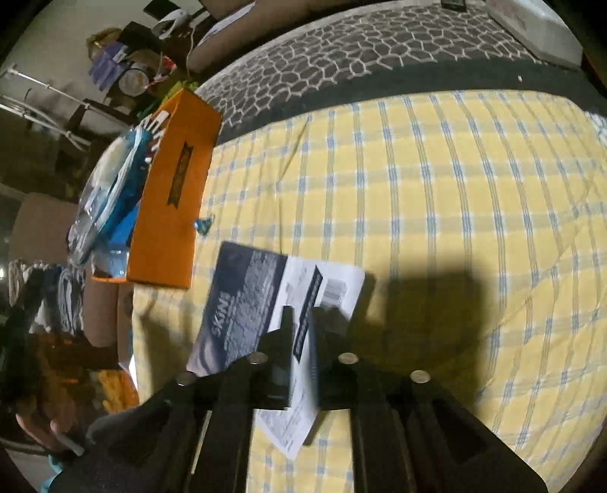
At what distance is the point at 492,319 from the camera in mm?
119

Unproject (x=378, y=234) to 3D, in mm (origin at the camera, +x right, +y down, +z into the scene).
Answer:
(64, -14, 178)

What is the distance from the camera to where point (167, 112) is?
0.999 feet

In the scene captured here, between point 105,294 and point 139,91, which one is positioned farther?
point 139,91

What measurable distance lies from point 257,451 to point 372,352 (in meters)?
0.171

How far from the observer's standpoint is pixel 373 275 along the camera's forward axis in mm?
174

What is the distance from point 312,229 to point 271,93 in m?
0.243

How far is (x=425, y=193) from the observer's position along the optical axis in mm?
164

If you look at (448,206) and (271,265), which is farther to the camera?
(271,265)

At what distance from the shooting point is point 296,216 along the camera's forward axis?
0.221 m

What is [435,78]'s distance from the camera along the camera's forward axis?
6.74 inches

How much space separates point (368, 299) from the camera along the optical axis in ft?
0.563

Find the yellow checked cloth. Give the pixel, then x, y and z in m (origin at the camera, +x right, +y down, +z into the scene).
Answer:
[455, 228], at (0.120, -0.018, 0.147)

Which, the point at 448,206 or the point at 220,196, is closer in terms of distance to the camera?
the point at 448,206

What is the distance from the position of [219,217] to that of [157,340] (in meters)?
0.219

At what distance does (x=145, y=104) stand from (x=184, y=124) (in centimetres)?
154.6

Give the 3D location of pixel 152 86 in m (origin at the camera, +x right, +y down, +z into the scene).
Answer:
(-0.843, -0.961, 0.899)

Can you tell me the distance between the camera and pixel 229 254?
0.238 metres
